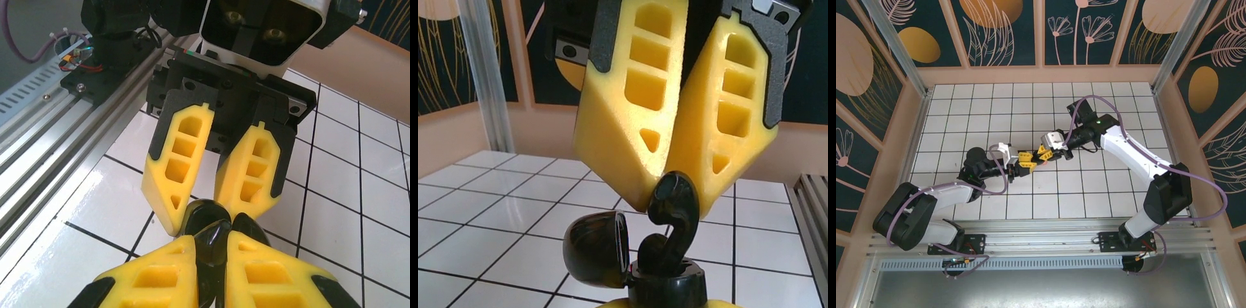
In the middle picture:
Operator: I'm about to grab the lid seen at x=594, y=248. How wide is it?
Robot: 18 millimeters
